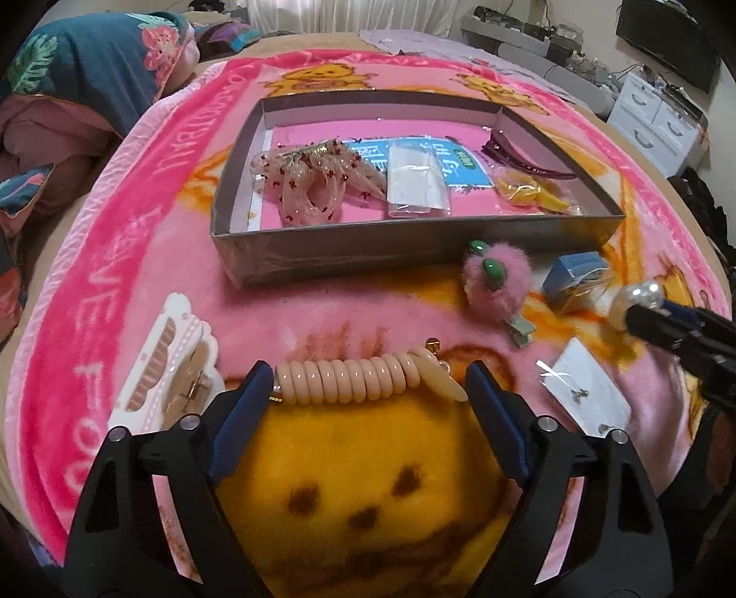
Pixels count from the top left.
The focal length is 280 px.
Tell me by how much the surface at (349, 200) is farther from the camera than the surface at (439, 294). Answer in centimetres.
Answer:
3 centimetres
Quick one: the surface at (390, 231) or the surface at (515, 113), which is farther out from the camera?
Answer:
the surface at (515, 113)
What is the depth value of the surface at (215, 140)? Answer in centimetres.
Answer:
26 centimetres
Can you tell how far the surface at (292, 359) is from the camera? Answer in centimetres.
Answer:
12 centimetres
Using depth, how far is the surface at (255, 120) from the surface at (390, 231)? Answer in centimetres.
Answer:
20 centimetres
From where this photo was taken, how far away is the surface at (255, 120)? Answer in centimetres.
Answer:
22 centimetres
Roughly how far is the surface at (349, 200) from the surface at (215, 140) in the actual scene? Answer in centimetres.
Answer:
21 centimetres
